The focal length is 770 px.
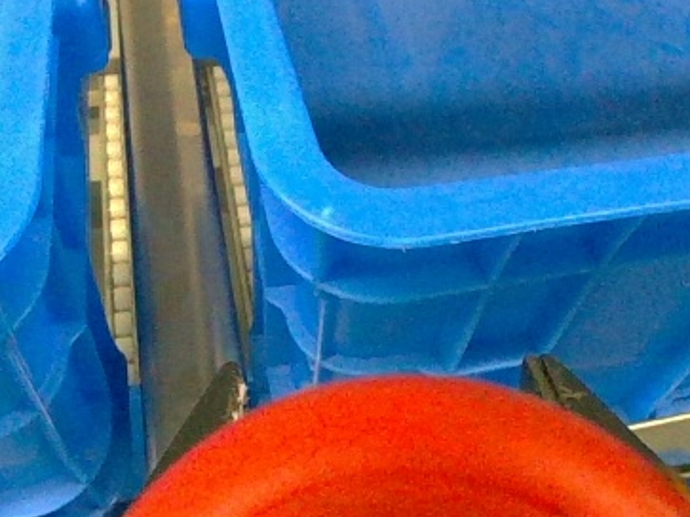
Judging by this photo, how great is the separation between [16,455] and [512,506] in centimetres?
18.5

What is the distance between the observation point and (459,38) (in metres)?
0.439

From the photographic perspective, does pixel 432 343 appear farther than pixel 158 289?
No

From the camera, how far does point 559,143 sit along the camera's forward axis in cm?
40.5

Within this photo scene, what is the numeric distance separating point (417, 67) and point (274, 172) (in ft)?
0.939

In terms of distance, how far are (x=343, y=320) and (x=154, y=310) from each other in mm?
136

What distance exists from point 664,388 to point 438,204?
0.528ft

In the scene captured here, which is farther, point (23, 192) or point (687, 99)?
point (687, 99)

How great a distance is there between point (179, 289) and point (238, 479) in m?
0.241

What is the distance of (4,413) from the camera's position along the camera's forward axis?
195 millimetres

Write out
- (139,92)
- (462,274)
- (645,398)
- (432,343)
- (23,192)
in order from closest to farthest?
(23,192)
(462,274)
(432,343)
(645,398)
(139,92)

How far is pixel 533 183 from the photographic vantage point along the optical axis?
0.519 ft

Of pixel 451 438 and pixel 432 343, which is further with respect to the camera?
pixel 432 343

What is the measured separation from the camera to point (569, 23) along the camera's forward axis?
1.494 ft

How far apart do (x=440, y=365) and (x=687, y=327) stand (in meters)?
0.079

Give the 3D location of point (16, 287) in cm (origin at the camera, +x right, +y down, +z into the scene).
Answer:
(-7.0, 0.6, 16.2)

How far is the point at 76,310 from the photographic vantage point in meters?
0.214

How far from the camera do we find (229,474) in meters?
0.077

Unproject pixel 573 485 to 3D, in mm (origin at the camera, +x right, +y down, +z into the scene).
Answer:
(22, 22, 75)

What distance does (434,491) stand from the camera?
0.071m

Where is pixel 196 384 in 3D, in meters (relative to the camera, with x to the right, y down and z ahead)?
(-0.055, 0.047, 0.286)

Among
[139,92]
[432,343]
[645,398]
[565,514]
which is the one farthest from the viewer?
[139,92]

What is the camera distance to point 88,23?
22.3cm
